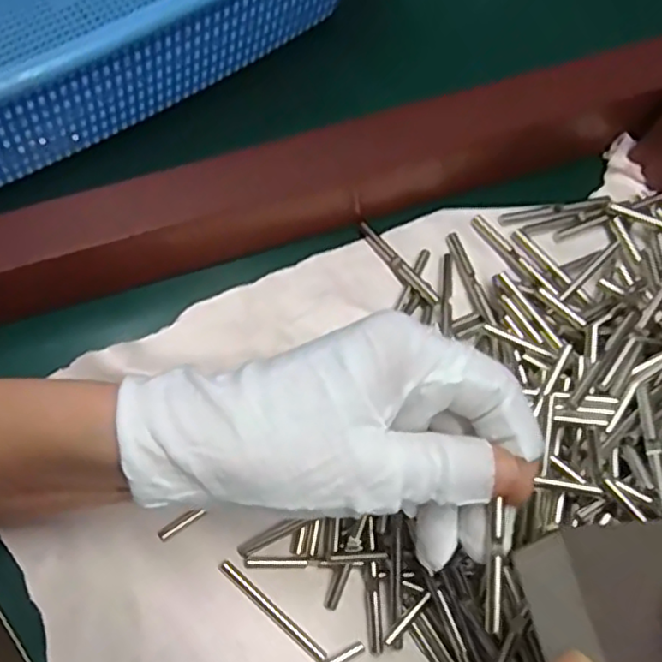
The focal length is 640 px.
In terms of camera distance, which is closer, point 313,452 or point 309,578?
point 313,452

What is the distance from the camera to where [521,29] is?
18.10 inches

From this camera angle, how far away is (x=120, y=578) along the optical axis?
0.235m

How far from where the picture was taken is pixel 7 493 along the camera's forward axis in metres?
0.203

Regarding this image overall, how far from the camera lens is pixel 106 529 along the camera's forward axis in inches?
9.51

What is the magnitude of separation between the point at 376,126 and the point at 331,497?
186mm

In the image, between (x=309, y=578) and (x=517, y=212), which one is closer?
(x=309, y=578)

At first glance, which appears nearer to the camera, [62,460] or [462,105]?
[62,460]

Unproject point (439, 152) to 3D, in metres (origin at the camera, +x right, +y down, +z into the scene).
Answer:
(0.047, -0.078, 0.323)

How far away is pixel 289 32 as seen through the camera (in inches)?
13.49

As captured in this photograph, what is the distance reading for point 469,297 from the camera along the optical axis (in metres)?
0.312

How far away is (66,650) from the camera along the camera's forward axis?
0.220 metres

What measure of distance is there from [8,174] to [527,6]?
0.331 m

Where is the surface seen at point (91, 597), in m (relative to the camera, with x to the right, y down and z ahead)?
(-0.095, 0.105, 0.230)

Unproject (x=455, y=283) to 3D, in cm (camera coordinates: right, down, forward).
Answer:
(5.5, -1.9, 31.3)

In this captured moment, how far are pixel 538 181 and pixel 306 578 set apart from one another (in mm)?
221

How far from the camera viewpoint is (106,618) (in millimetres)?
228

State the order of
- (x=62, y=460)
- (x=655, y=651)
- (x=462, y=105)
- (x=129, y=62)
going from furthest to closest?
(x=462, y=105) → (x=129, y=62) → (x=62, y=460) → (x=655, y=651)

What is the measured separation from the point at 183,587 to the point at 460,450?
0.405ft

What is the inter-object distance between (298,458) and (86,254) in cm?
13.7

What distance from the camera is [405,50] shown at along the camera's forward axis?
1.529ft

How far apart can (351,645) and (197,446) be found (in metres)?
0.117

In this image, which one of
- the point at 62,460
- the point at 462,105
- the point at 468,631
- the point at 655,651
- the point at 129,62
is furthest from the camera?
the point at 462,105
